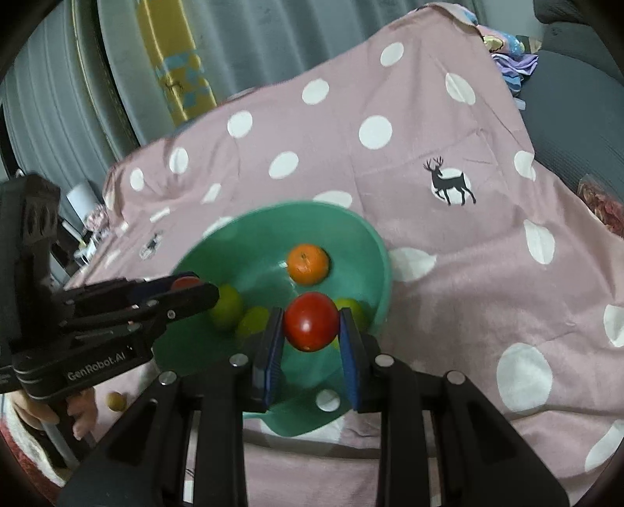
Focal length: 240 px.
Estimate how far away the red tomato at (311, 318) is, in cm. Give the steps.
Physical size ≈ 2.9 cm
Endpoints: (311, 292), (311, 352)
Size in pixels = 352 - 292 = 60 px
Distance from the camera = focal length × physical size / size in pixels = 240 × 2.9 / 60 = 11.6 cm
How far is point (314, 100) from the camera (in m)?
0.45
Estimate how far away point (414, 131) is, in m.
0.35
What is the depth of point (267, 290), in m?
0.26
